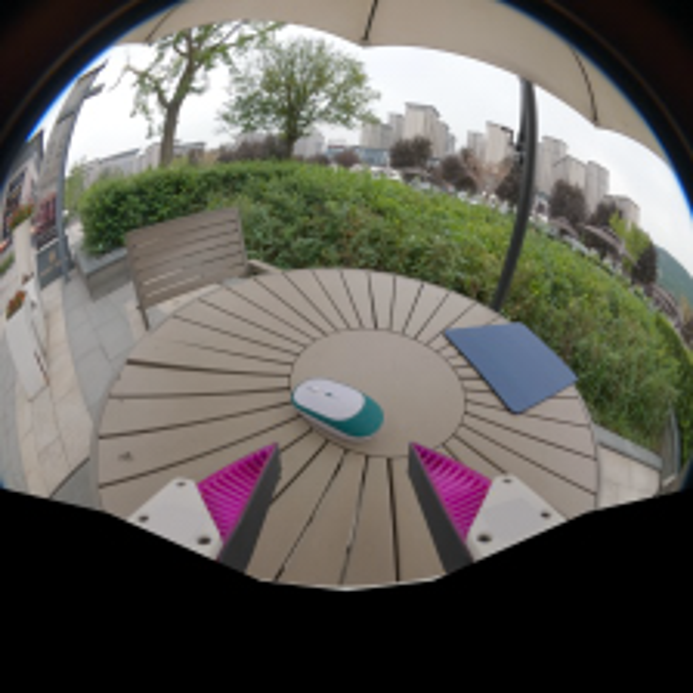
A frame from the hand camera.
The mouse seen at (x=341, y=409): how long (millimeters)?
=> 98
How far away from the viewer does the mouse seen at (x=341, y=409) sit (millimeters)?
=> 275
